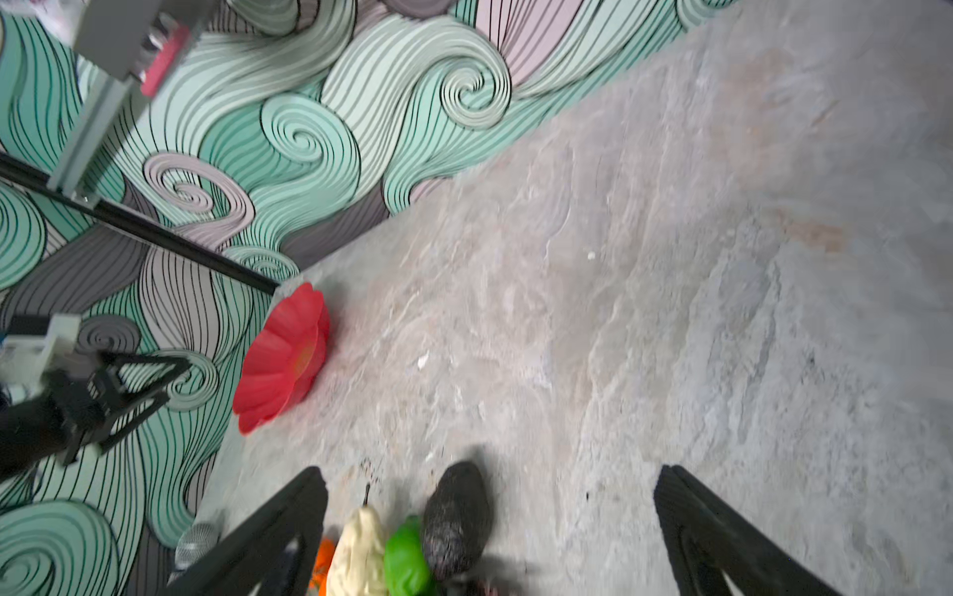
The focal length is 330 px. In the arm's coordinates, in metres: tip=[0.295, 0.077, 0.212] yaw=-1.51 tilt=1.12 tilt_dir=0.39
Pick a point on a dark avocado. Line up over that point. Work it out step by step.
Dark avocado: at (458, 516)
Spot straight below the gripper: (645, 501)
Gap right in the picture ~ -0.138 m
Gap up in the picture ~ -0.009 m
Picture right, in the arm's axes = (cos(yaw), sin(yaw)) = (cos(-1.51), sin(-1.51)) = (0.061, -0.998)
Picture up, in the arm's axes = (-sin(yaw), cos(yaw)) = (0.998, 0.061)
Move = gap right * picture right + gap up * picture up = -0.138 * (0.061, -0.998) + (-0.009) * (0.998, 0.061) = (-0.017, 0.137) m
Target = tip + move = (0.295, 0.077) + (-0.017, 0.137) = (0.278, 0.214) m
Length of the move = sqrt((-0.017)**2 + 0.137**2) = 0.138 m
Lined up to begin with (within 0.02 m)? 0.138 >= 0.02, so no
